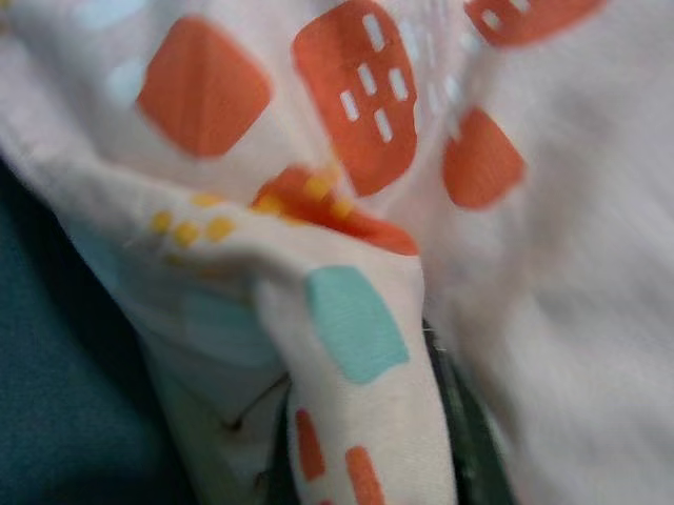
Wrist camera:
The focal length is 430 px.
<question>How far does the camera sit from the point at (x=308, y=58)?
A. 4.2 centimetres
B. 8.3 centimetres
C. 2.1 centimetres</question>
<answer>B</answer>
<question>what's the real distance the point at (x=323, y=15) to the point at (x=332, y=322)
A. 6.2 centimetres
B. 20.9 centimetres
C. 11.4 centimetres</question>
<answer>A</answer>
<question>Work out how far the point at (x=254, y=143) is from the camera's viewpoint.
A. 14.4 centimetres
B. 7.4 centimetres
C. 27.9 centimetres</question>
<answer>B</answer>
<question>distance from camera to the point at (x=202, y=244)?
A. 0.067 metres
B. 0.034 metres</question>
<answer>A</answer>
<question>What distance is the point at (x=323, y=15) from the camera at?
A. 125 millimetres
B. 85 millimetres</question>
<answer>B</answer>
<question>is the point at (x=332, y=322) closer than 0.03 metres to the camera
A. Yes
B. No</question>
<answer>B</answer>
